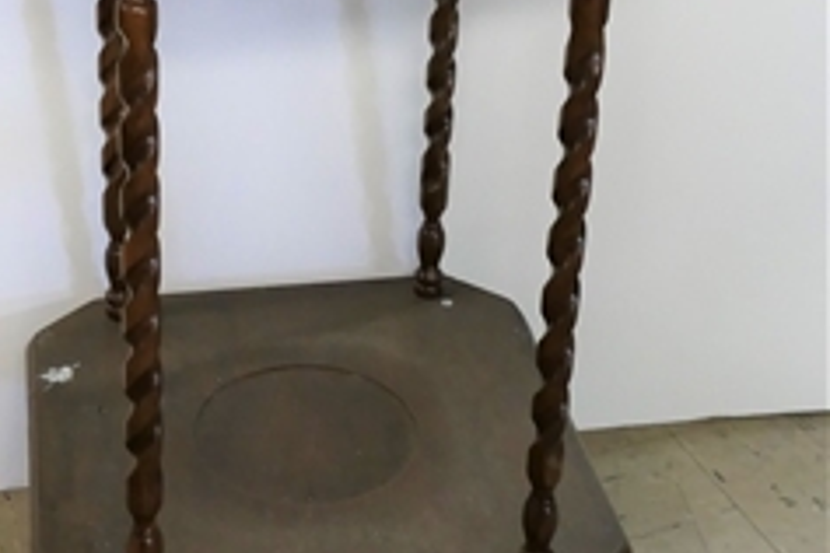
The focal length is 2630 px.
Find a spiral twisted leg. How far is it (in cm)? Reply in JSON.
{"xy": [138, 264], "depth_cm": 171.6}
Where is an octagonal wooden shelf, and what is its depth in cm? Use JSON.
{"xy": [309, 470], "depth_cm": 195.9}
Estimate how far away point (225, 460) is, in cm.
196.9
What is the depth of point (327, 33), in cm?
216.2
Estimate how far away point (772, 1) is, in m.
2.22
